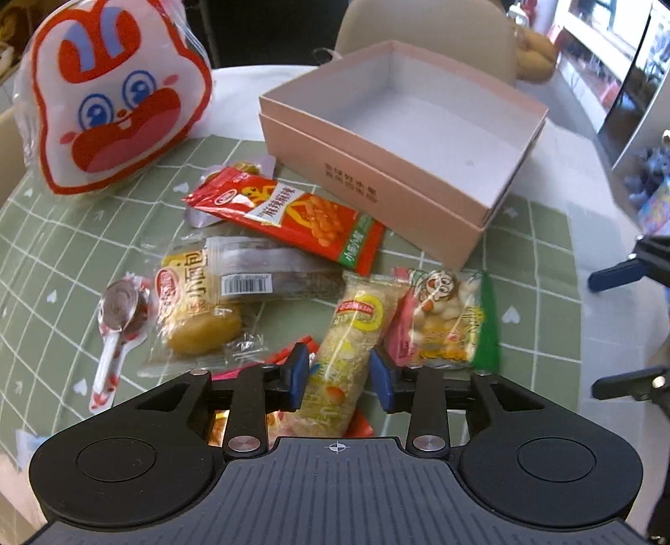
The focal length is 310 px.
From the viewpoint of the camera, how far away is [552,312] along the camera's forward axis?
0.195 meters

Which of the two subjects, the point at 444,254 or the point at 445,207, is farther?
the point at 444,254

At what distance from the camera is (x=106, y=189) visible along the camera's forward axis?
268 millimetres

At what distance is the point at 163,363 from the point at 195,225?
0.114 metres

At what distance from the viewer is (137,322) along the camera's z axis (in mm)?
197

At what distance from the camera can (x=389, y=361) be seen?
0.117 m

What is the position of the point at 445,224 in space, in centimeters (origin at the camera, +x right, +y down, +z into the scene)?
(6.9, -3.3, 18.7)

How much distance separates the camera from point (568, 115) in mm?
1734

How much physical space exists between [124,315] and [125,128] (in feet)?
0.590

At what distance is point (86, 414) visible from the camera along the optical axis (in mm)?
162

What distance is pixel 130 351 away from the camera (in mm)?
187

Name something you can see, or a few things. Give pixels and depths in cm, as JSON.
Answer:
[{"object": "rabbit-faced bag", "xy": [113, 97], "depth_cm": 19.5}, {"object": "pink box", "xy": [377, 176], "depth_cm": 19.8}, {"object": "yellow rice-cracker packet", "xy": [356, 331], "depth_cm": 16.1}, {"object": "red peanut packet", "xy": [293, 214], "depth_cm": 21.1}, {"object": "lollipop", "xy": [119, 310], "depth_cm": 18.8}, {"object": "small bread packet", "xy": [197, 306], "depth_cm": 16.9}]

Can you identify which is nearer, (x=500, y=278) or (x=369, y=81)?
(x=500, y=278)

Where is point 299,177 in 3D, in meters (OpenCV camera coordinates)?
(-0.031, -0.086, 0.261)

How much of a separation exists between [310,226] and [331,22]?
1.874m

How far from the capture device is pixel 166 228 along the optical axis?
0.238m

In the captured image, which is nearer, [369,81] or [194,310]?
[194,310]

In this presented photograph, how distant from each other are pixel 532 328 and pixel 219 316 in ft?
0.687
